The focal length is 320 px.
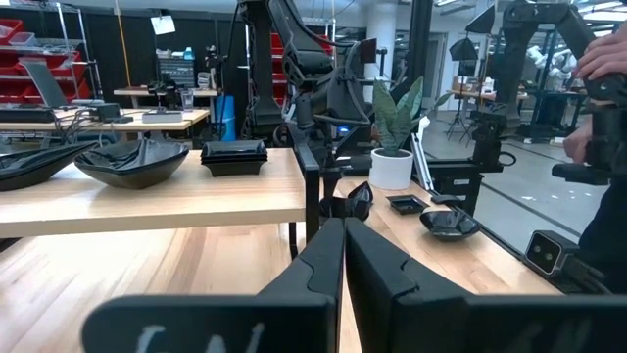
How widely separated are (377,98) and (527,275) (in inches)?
16.39

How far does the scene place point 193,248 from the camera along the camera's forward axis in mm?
473

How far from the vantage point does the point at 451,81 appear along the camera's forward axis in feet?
12.255

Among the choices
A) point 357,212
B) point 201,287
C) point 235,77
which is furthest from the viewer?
point 235,77

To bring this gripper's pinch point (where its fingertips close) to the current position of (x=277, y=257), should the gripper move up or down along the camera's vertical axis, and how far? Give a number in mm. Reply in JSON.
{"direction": "down", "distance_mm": 93}

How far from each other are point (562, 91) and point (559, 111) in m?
0.269

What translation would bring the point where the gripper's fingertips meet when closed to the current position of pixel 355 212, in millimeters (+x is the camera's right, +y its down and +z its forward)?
(54, 34, 417)

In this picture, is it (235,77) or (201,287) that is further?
(235,77)

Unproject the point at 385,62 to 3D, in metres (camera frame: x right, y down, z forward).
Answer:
(0.816, -1.385, 3.724)

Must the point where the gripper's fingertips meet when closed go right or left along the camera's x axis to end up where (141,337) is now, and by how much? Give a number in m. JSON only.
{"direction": "left", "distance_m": 0.030}

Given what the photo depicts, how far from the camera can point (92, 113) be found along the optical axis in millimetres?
1806

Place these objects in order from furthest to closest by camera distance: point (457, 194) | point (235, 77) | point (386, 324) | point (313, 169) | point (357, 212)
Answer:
point (235, 77) > point (457, 194) > point (357, 212) > point (313, 169) > point (386, 324)

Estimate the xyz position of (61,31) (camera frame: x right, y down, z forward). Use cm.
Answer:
(-287.7, -167.1, 354.3)

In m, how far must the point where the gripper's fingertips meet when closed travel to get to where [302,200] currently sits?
0.153

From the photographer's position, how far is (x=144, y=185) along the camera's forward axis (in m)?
0.276

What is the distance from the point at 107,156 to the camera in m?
0.282

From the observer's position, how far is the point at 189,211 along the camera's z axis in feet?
0.776

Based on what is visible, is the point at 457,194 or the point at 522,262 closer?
the point at 522,262

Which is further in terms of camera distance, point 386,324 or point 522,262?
point 522,262

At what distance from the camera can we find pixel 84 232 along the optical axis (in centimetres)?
22.3

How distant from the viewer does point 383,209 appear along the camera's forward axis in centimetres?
60.8

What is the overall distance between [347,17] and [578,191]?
3.086m

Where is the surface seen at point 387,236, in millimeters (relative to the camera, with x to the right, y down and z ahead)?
(115, 91, 511)

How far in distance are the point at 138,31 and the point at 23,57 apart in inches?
48.22

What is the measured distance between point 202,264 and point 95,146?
0.671 feet

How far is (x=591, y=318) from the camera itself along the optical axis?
3.5cm

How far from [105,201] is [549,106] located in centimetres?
513.8
